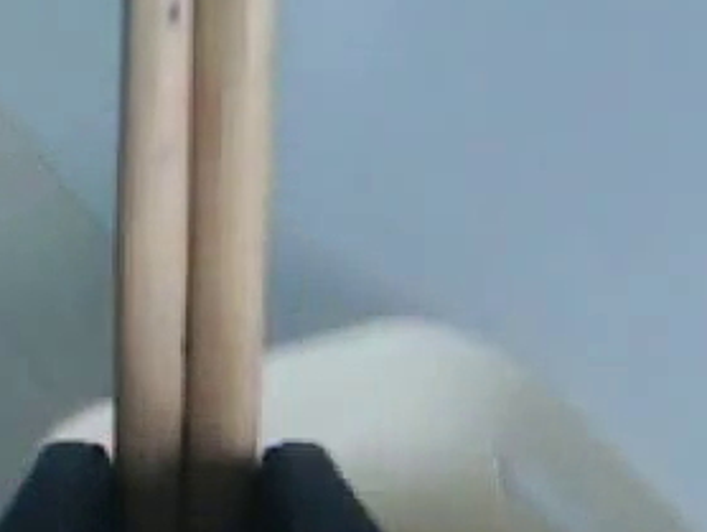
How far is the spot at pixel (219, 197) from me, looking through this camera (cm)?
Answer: 10.3
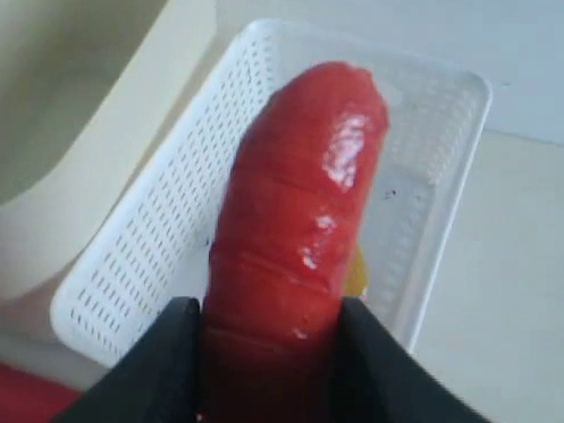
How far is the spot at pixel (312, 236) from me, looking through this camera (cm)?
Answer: 9.7
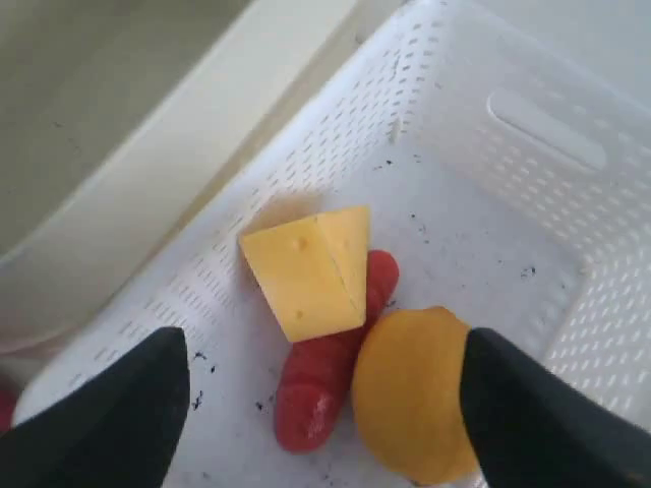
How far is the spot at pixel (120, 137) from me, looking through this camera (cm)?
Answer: 26.1
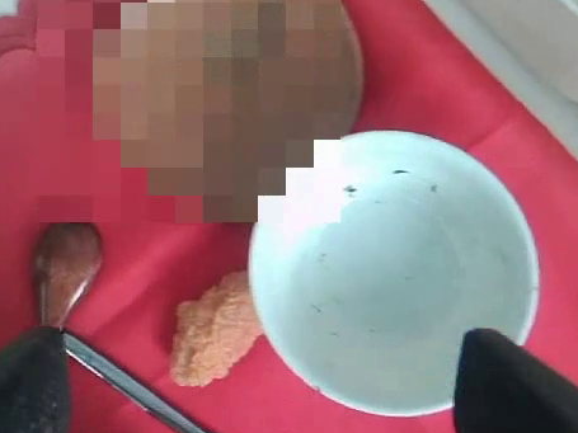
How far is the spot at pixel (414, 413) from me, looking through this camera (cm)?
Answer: 27.9
